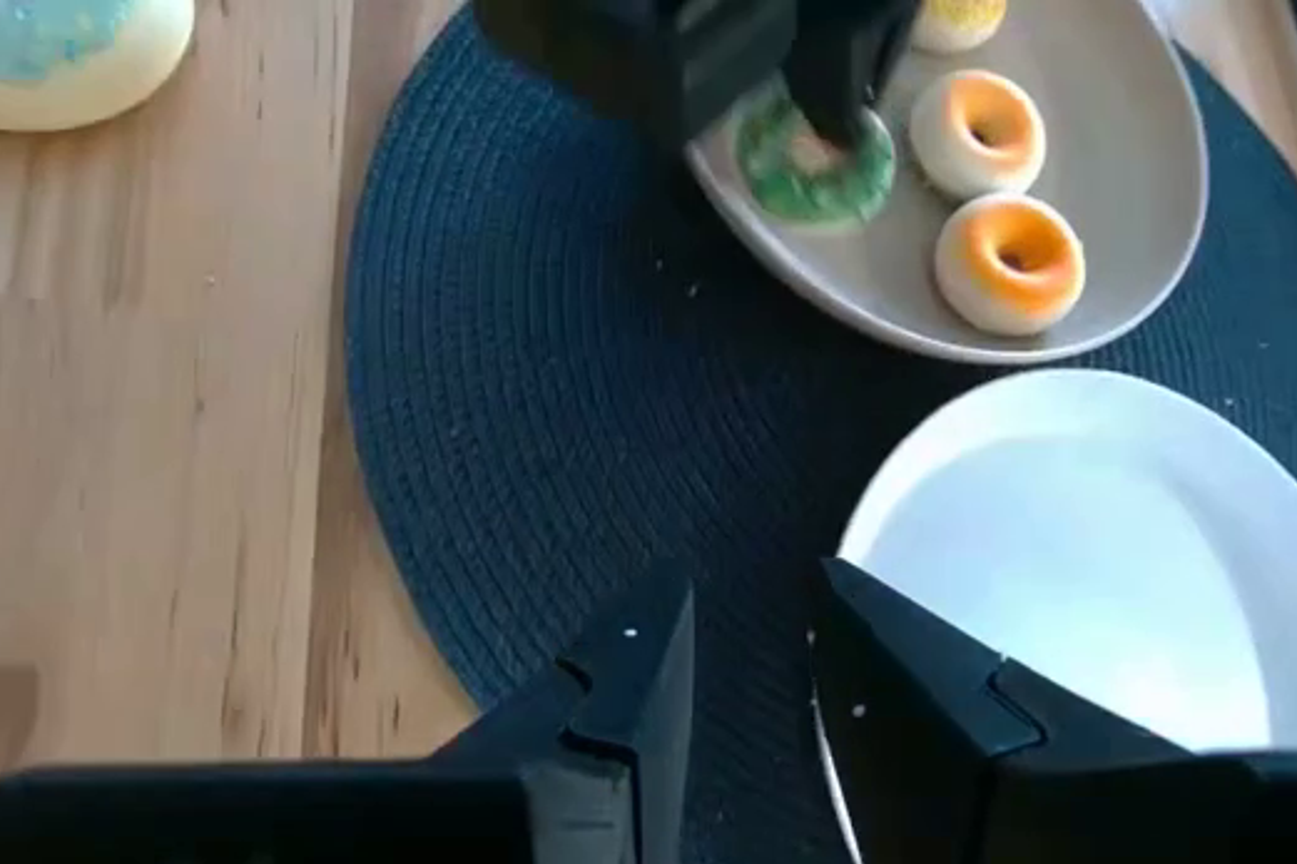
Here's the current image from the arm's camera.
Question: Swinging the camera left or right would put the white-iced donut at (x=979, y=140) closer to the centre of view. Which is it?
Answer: right

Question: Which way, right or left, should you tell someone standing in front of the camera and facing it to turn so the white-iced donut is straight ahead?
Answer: left

